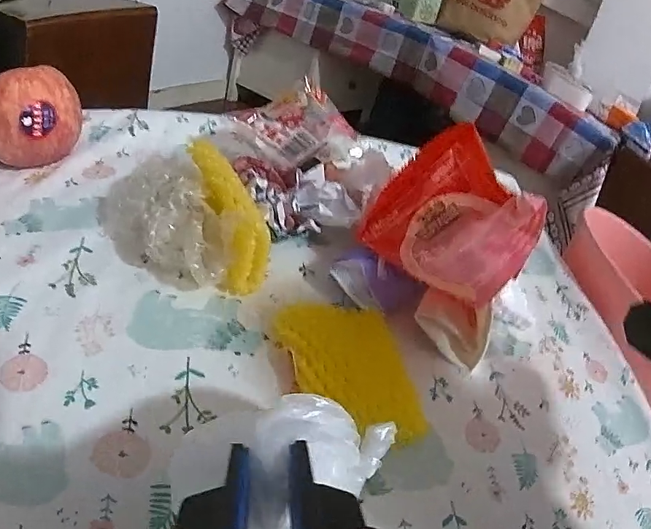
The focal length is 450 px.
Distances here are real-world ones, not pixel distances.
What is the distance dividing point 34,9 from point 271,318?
22.22 inches

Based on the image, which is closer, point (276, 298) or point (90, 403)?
point (90, 403)

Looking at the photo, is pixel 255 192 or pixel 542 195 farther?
pixel 542 195

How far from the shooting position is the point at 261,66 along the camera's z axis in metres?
1.561

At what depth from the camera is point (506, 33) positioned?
131.3cm

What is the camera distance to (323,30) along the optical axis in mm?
1304

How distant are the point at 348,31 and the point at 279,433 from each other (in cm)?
138.0

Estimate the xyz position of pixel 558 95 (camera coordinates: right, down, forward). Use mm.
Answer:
(681, -513, 1124)

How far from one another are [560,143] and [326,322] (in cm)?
106.5

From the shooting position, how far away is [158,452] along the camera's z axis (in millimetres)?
156

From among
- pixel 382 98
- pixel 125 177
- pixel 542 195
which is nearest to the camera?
pixel 125 177

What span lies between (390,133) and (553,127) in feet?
2.971

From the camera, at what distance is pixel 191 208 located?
0.217m

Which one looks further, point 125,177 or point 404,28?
point 404,28

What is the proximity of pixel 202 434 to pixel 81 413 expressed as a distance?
0.231 feet

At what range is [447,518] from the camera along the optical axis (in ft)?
0.557

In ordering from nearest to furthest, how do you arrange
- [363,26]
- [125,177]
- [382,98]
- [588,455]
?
[588,455]
[125,177]
[363,26]
[382,98]

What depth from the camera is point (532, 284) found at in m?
0.343

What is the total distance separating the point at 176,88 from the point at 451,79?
3.145 ft

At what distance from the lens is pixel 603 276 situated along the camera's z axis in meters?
0.338

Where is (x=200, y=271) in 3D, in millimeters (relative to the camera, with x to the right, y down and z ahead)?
(-60, 3, 211)

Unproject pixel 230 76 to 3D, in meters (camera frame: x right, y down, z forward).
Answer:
(-0.350, -0.754, 1.649)

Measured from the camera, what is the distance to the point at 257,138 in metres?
0.302
